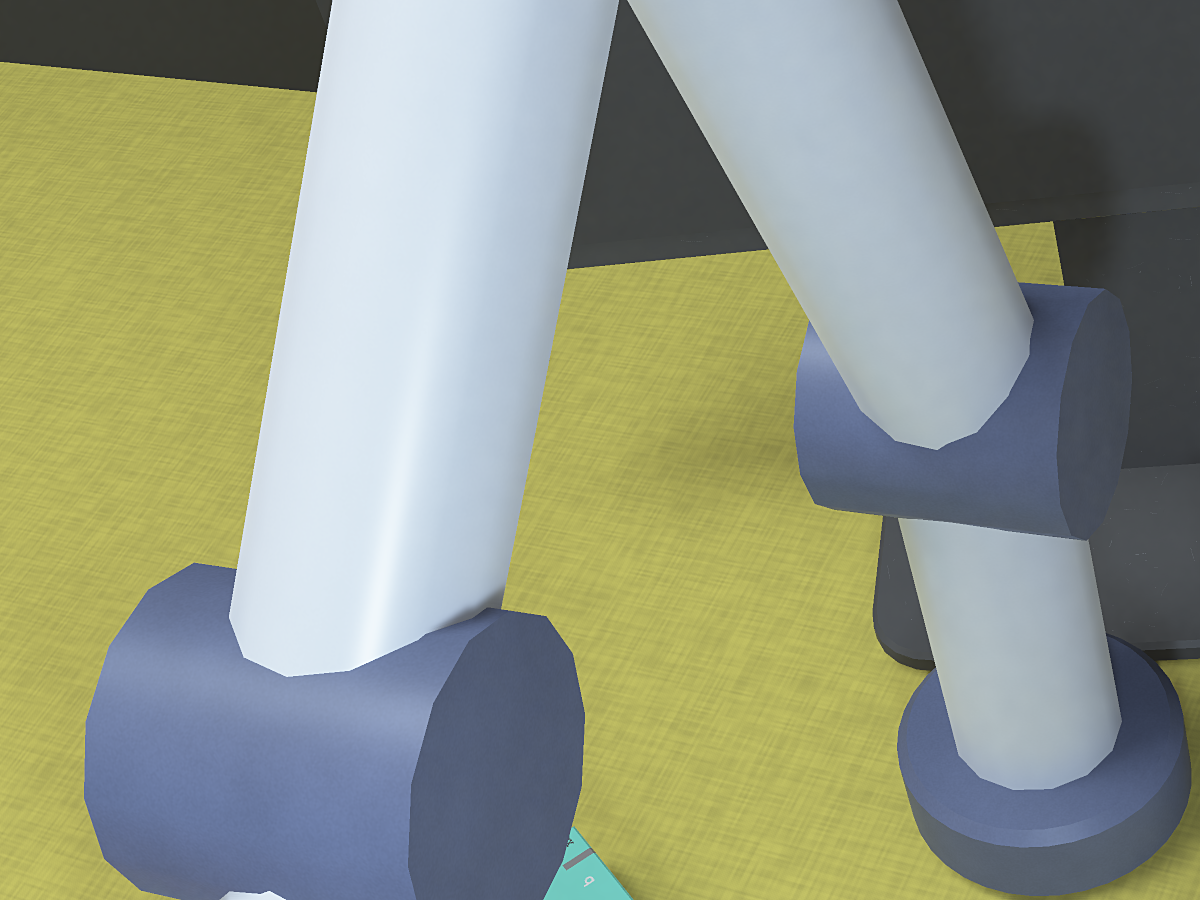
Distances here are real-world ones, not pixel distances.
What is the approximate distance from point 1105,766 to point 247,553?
15.84 inches

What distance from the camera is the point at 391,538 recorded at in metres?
0.498

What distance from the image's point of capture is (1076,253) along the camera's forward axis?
2.914ft

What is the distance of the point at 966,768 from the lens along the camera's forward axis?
843mm

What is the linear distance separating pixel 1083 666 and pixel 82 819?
1.341ft

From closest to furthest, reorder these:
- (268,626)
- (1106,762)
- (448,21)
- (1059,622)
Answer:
(448,21), (268,626), (1059,622), (1106,762)

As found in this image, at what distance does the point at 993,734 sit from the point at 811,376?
15.6 cm

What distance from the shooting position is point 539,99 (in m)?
0.484

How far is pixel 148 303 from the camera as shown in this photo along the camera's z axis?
4.008 feet

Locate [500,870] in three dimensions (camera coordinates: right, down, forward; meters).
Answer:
(-0.021, 0.088, 0.523)

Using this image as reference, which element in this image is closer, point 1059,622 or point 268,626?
point 268,626

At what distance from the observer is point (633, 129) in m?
0.868

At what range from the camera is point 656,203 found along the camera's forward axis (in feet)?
2.919

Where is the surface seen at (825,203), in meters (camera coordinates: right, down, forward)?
(0.055, -0.060, 0.614)

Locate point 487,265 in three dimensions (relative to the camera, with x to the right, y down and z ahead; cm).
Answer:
(-2.2, -3.6, 48.8)

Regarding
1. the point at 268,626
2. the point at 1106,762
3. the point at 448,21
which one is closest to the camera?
the point at 448,21

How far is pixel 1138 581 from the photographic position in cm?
91.6

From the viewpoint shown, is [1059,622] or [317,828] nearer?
[317,828]

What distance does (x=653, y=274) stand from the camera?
44.71 inches

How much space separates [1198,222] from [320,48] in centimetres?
56.5

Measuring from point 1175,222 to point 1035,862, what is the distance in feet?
0.746

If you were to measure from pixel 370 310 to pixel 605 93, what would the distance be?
0.384 metres
